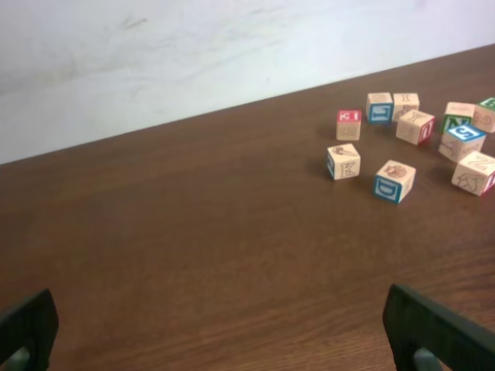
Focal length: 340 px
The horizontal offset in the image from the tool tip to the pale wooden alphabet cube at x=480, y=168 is 27cm to the right.
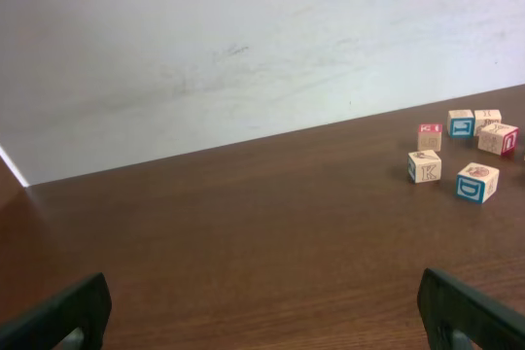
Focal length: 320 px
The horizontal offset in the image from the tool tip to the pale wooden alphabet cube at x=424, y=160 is 20cm to the right.
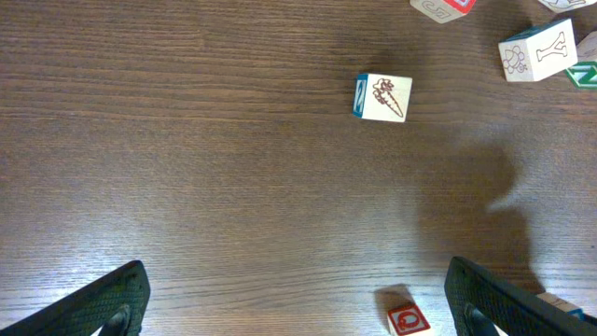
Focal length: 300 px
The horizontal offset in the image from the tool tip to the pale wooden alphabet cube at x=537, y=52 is 16cm to the right.
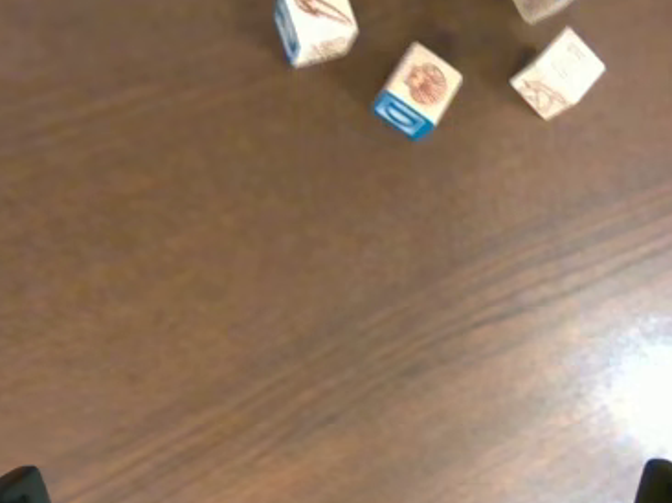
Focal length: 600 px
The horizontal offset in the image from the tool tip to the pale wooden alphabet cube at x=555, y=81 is 11cm to the right.
